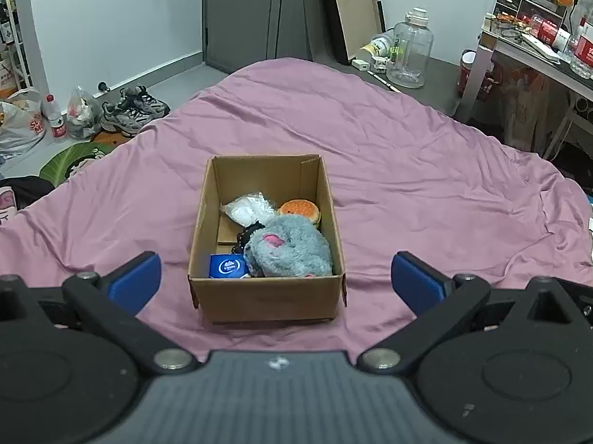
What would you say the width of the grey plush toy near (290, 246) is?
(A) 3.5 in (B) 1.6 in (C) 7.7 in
(A)
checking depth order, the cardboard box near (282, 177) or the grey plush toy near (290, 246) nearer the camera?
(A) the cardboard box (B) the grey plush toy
(B)
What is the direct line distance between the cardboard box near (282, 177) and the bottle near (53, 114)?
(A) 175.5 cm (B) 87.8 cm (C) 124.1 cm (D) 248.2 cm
(C)
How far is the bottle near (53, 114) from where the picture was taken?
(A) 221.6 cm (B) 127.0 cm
(B)
